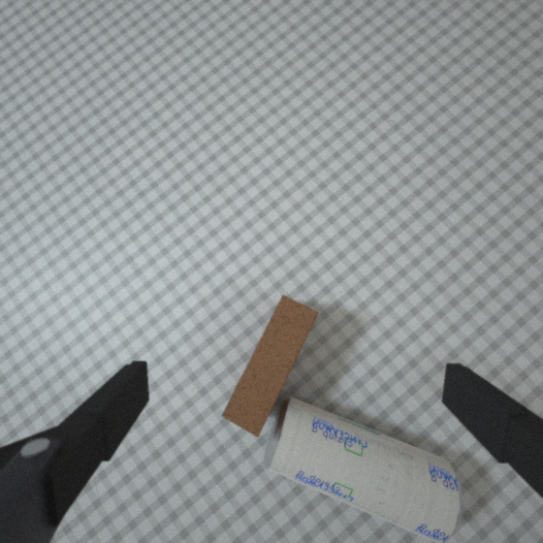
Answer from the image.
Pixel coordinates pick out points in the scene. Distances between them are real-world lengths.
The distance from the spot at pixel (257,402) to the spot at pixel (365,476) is 8.7cm.
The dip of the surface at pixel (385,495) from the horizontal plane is 8 degrees.
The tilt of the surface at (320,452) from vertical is 77 degrees.
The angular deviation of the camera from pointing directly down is 10 degrees.
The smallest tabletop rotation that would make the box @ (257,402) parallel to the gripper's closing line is 63 degrees.
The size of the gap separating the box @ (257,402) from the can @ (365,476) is 0.7cm.
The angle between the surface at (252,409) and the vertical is 90 degrees.
